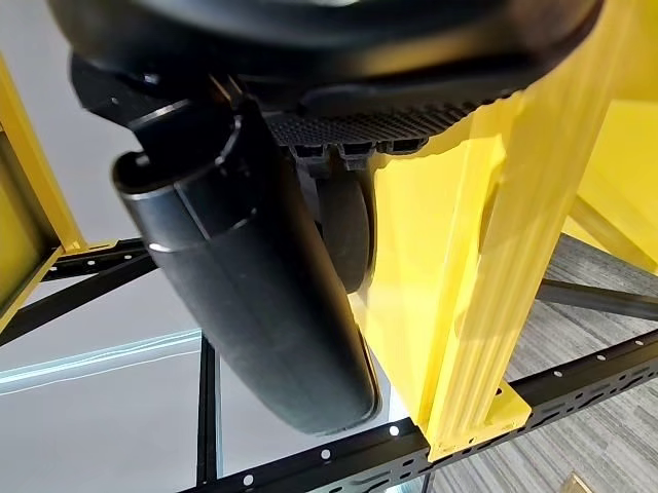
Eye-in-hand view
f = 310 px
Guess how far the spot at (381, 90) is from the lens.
Approximately 5.5 cm.

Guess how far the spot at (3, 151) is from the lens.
Approximately 39.3 cm.

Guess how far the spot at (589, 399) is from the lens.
Approximately 33.2 cm.

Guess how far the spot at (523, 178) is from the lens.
Approximately 11.6 cm.

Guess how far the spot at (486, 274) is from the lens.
Approximately 14.3 cm.

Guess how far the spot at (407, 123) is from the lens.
Approximately 6.9 cm.

